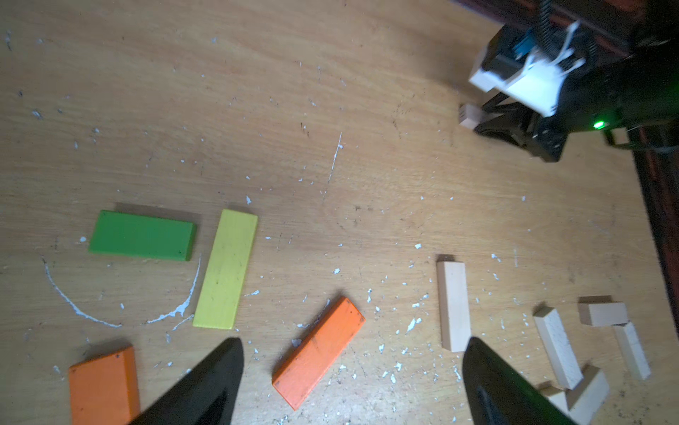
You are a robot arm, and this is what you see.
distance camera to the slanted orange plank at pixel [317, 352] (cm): 20.9
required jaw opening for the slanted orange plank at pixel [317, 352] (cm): 3.4
